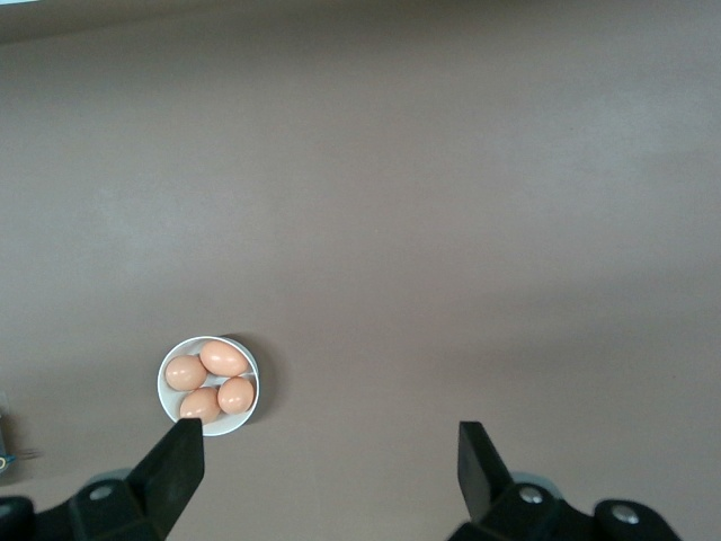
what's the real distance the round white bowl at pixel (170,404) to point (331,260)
254 mm
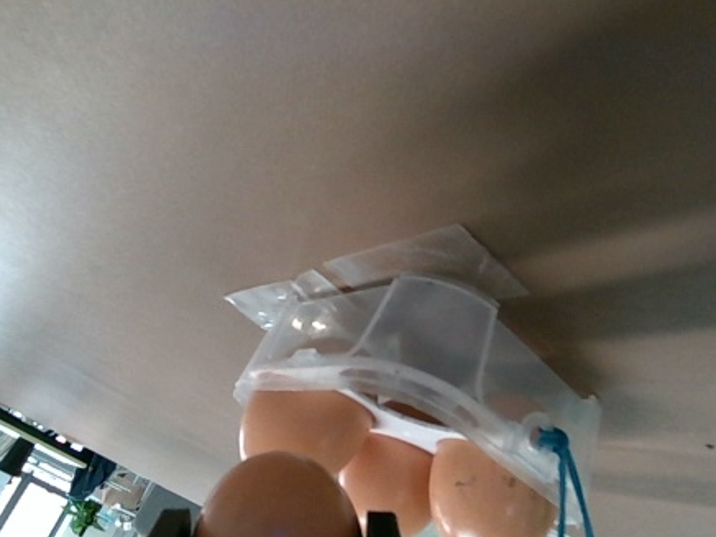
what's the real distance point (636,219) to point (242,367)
236 mm
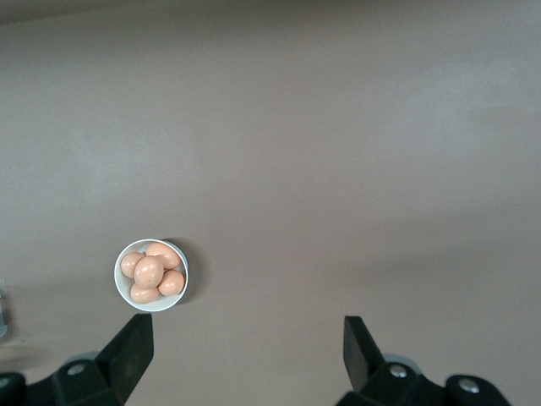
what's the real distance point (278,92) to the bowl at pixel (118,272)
392 mm
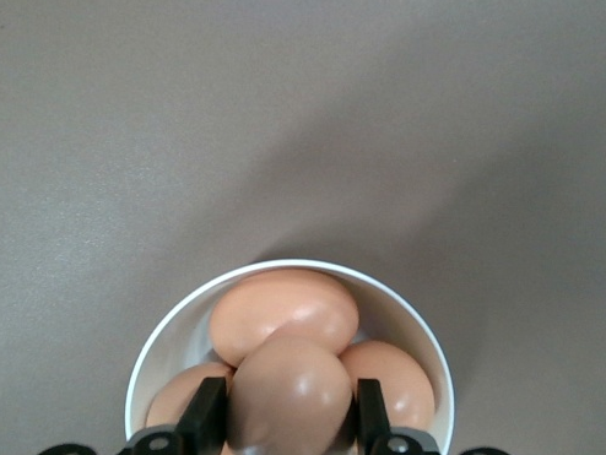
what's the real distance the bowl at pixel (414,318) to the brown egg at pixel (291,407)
58 mm
